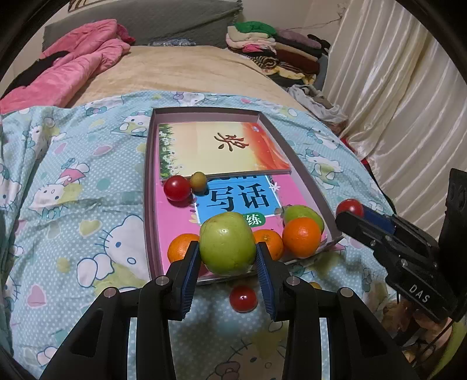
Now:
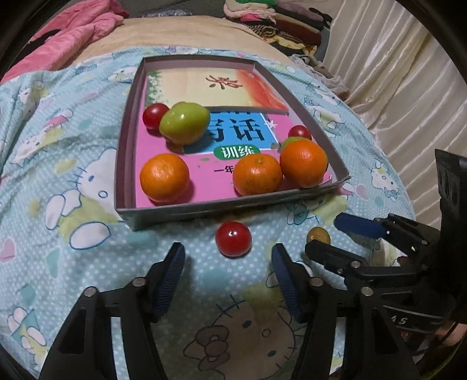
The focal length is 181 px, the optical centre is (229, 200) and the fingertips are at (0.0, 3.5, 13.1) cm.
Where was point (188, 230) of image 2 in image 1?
[207, 292]
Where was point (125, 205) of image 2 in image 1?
[155, 273]
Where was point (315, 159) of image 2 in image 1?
[311, 238]
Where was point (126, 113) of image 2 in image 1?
[145, 182]
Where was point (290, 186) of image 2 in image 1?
[290, 254]
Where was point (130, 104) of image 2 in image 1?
[147, 170]
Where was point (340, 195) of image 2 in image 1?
[334, 251]
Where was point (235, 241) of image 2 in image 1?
[245, 302]
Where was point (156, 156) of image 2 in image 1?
[180, 235]
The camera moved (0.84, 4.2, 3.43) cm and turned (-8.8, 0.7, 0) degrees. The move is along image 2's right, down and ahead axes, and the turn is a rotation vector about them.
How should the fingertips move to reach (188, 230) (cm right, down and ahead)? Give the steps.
Match in image 1: (207, 292)
Lens distortion: too large to triangulate
Depth by eye: about 13.8 cm
Right of the camera = (x - centre x) * depth / focal length = (188 - 229) * 13.8 / 181 = -3.1 cm
Down from the camera = (y - centre y) * depth / focal length = (230 - 200) * 13.8 / 181 = 2.3 cm
Offset = (right, down, depth) - fingertips = (-3.1, 2.3, 13.8) - (0.0, 3.5, 13.1) = (-3.1, -1.2, 0.7) cm
If I closed now, would that point be between the fingertips? maybe
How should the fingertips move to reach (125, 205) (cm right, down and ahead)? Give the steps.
Match in image 1: (155, 273)
Lens distortion: too large to triangulate
Depth by eye: about 11.5 cm
Right of the camera: about -7.6 cm
Down from the camera: about 0.3 cm
Offset = (right, down, depth) - fingertips = (-7.6, 0.3, 11.5) - (0.0, 3.5, 13.1) = (-7.6, -3.2, -1.6) cm
If I closed now, would that point be between the fingertips? no
